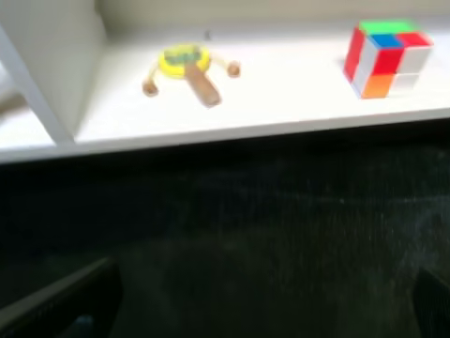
Follow the gripper's pointing line: does it get within 50 mm of the rattle seen at x=189, y=69? No
how much do i slide the jaws over and up or down so they're lined up on the cube seen at x=386, y=58 96 mm right, 36 mm up
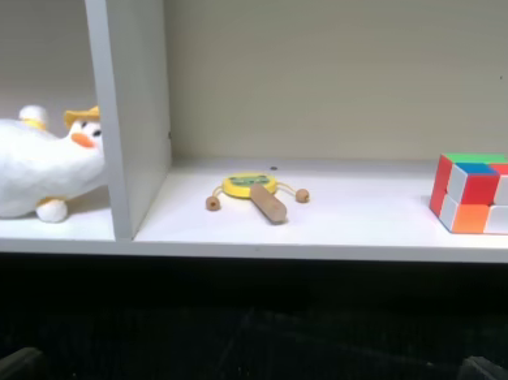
Follow the gripper's pointing line: does it get within 50 mm of the small wooden rattle seen at x=257, y=194? No
